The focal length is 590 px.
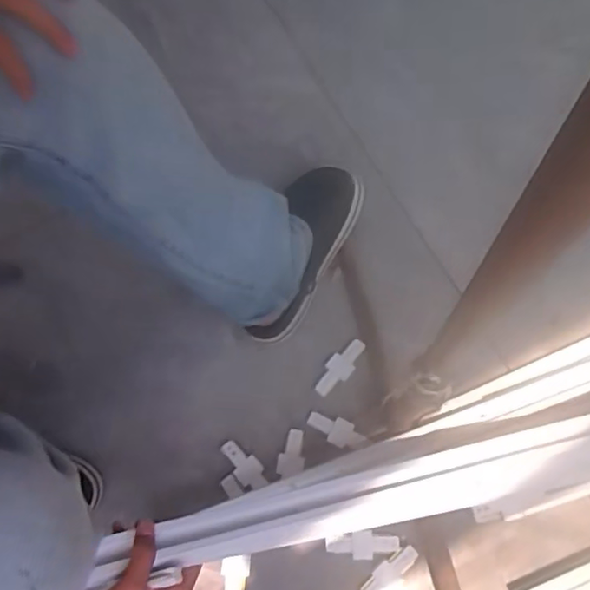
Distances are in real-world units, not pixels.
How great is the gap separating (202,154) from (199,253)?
0.337 ft

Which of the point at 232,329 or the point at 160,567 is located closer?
the point at 160,567

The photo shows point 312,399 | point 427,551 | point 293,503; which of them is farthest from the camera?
point 312,399

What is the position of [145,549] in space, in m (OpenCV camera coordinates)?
(-0.131, 0.222, 0.515)

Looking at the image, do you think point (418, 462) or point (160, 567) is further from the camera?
point (418, 462)

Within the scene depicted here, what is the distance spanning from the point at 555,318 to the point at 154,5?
849mm

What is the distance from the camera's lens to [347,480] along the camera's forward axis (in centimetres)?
60.6

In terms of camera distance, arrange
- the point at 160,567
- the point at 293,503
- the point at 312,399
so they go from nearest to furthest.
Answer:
1. the point at 160,567
2. the point at 293,503
3. the point at 312,399

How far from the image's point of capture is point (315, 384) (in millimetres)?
800

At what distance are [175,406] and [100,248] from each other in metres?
0.252

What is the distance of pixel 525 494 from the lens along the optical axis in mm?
723

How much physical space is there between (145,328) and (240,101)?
1.326 ft

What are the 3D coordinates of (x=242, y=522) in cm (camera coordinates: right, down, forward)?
(-4.9, 21.5, 55.6)

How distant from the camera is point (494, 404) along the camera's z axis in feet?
2.517

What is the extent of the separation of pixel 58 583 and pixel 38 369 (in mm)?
620

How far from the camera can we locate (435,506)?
612mm

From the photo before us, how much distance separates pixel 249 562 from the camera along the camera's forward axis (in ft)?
2.368

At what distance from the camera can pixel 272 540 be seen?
555mm

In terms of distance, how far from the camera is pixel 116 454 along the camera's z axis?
2.677 ft

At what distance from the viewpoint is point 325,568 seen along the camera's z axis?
28.80 inches

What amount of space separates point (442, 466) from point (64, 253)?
23.49 inches

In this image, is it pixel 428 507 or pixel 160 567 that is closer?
pixel 160 567

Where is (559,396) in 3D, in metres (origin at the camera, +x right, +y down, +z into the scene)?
(0.343, 0.132, 0.767)
